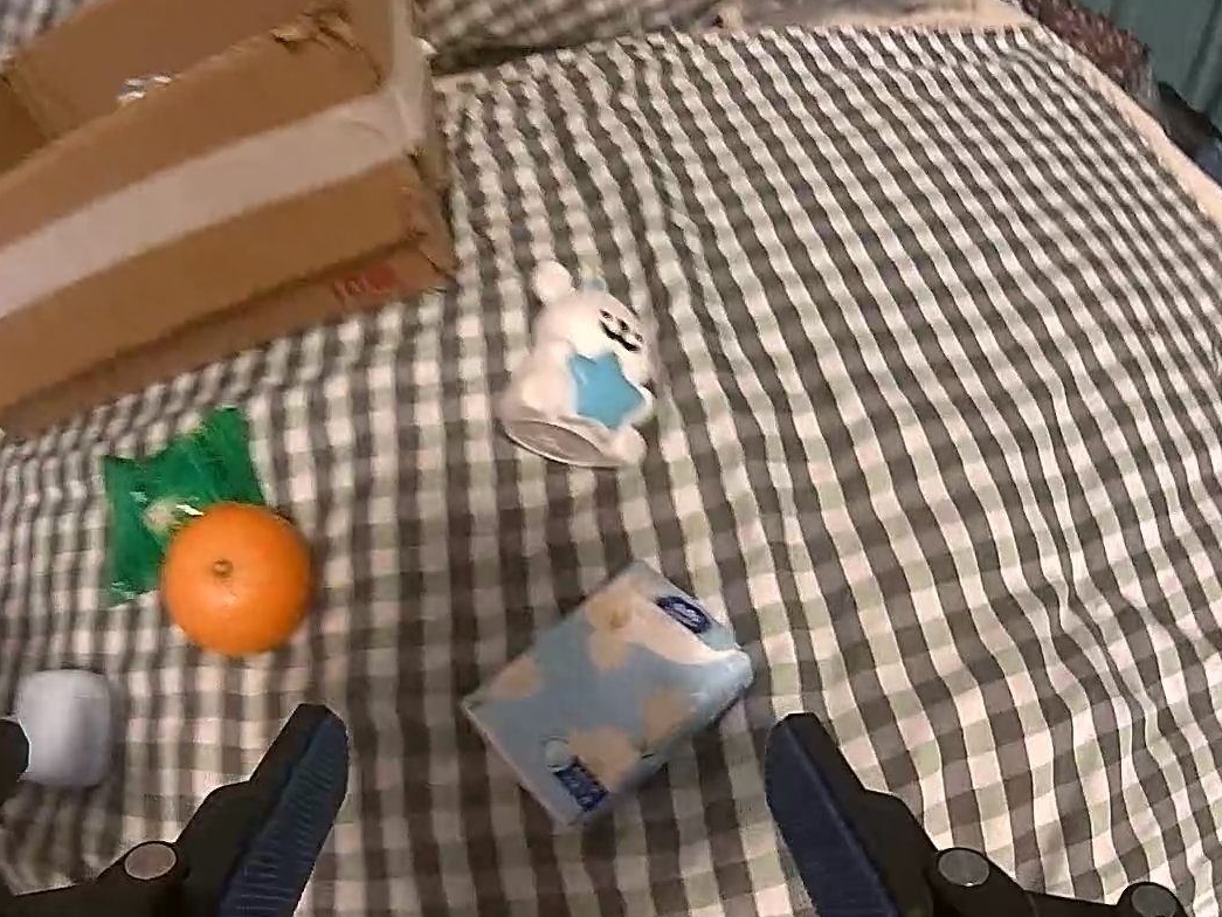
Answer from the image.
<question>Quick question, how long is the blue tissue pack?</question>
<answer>0.076 metres</answer>
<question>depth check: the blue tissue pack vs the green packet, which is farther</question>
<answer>The green packet</answer>
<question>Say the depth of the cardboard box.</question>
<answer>0.216 metres</answer>
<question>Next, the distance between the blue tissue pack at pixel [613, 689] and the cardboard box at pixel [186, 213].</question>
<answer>0.220 metres</answer>
